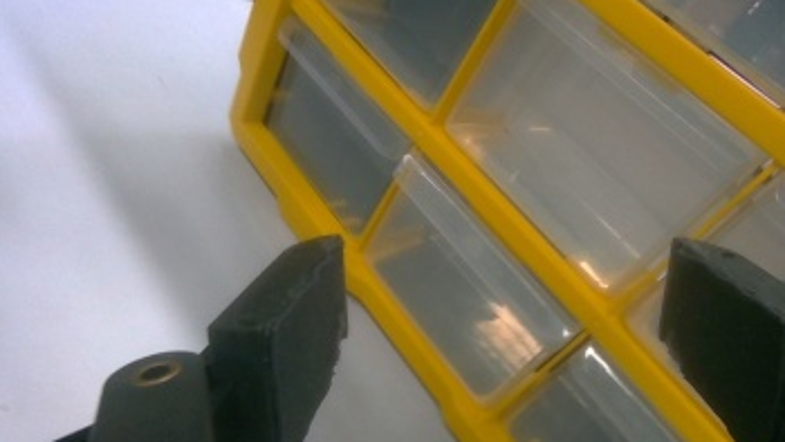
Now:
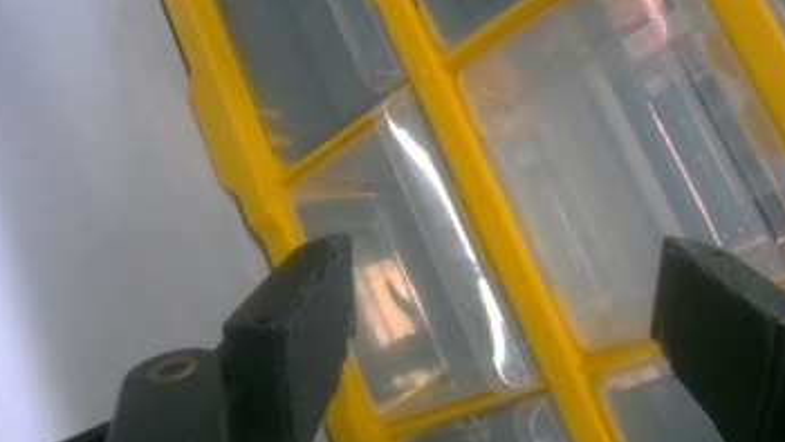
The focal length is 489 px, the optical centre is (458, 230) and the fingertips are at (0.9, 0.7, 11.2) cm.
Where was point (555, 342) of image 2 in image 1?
[580, 296]
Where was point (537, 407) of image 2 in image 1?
[586, 352]
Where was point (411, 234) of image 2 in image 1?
[459, 259]
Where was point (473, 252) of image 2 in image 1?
[501, 253]
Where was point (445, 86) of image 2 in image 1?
[438, 137]
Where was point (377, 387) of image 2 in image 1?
[477, 382]
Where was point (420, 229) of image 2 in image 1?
[459, 252]
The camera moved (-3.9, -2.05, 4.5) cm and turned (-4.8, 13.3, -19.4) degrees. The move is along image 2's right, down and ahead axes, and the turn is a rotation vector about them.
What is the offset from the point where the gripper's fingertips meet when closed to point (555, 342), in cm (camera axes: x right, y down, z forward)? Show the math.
Same point in image 1: (580, 296)
Lens distortion: small
Corrected for the turn = (580, 296) rotated by (4.8, -13.3, 19.4) degrees = (445, 271)
Shift in x = 445 - 555 = -110 px
Pixels from centre = 445 - 458 = -13 px
Depth = (focal length * move right - pixels from centre * move ahead) / shift = (489 * (-3.9) - (-13) * 4.5) / (-110) = (-1907.1 - (-58.5)) / (-110) = -1848.6 / (-110) = 16.8 cm
Right of the camera = (x - centre x) * depth / focal length = (555 - 458) * 16.8 / 489 = 3.3 cm
Down from the camera = (y - centre y) * depth / focal length = (342 - 230) * 16.8 / 489 = 3.8 cm
Offset = (right, down, depth) - fingertips = (3.3, 3.8, 16.8) - (0.9, 0.7, 11.2) = (2.4, 3.1, 5.6) cm
Between the fingers? no
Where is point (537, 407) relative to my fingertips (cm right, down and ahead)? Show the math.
Same point in image 1: (586, 352)
Lens distortion: small
Corrected for the turn = (586, 352) rotated by (4.8, -13.3, 19.4) degrees = (432, 323)
Shift in x = 432 - 537 = -105 px
Pixels from centre = 432 - 458 = -26 px
Depth = (focal length * move right - pixels from centre * move ahead) / shift = (489 * (-3.9) - (-26) * 4.5) / (-105) = (-1907.1 - (-117)) / (-105) = -1790.1 / (-105) = 17.0 cm
Right of the camera = (x - centre x) * depth / focal length = (537 - 458) * 17.0 / 489 = 2.7 cm
Down from the camera = (y - centre y) * depth / focal length = (407 - 230) * 17.0 / 489 = 6.2 cm
Offset = (right, down, depth) - fingertips = (2.7, 6.2, 17.0) - (0.9, 0.7, 11.2) = (1.8, 5.5, 5.8) cm
Between the fingers? no
